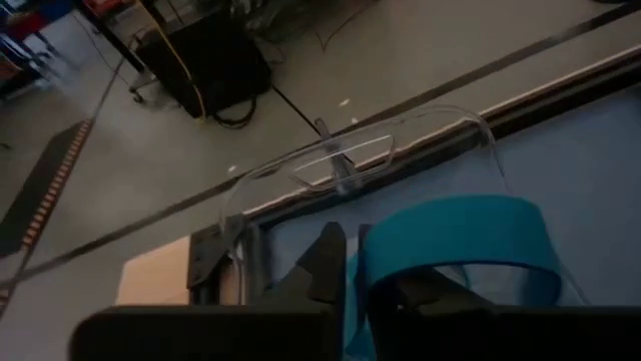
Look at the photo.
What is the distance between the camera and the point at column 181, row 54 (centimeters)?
181.5 cm

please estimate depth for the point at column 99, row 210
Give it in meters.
2.089 m

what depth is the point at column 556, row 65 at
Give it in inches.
55.4 in

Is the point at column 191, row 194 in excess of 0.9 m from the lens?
Yes

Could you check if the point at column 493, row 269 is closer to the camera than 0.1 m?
No

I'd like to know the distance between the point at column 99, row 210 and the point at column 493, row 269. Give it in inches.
96.2 in

